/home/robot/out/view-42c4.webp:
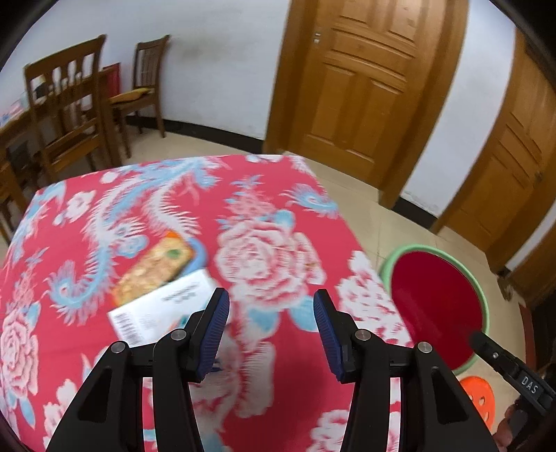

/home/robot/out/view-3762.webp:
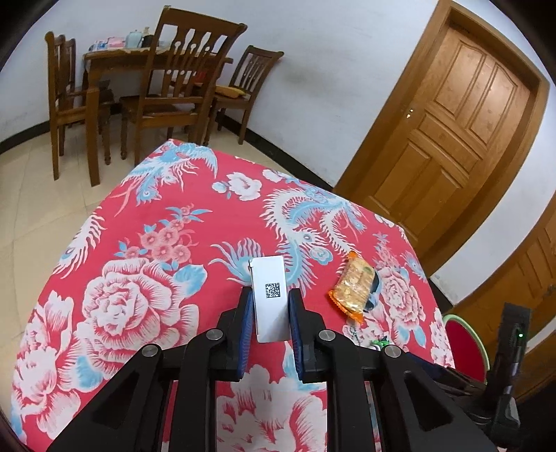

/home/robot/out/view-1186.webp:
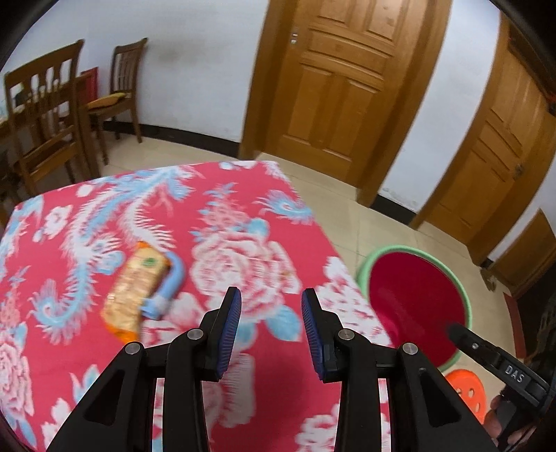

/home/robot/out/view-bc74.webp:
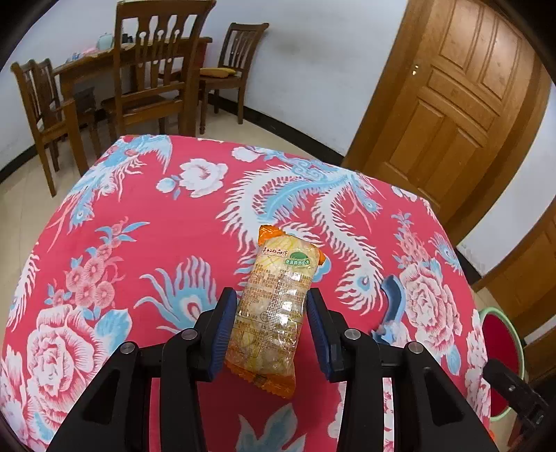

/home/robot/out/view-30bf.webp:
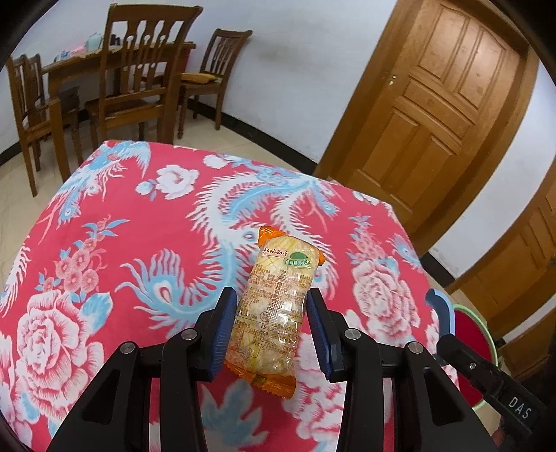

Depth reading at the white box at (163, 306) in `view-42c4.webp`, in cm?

14.1 cm

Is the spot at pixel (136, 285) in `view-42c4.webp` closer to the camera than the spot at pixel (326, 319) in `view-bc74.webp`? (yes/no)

no

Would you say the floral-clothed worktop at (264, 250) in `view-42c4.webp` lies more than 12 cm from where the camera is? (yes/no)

yes

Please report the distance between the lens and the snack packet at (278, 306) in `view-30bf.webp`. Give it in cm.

11.7 cm

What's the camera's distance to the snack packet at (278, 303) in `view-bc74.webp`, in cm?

11.9 cm

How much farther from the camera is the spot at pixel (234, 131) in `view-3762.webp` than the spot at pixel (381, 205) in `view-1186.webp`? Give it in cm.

54.5 cm

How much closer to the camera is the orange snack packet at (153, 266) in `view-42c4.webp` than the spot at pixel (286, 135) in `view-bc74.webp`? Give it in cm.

135.8 cm

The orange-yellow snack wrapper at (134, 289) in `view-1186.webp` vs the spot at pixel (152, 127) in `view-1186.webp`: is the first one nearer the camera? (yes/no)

yes

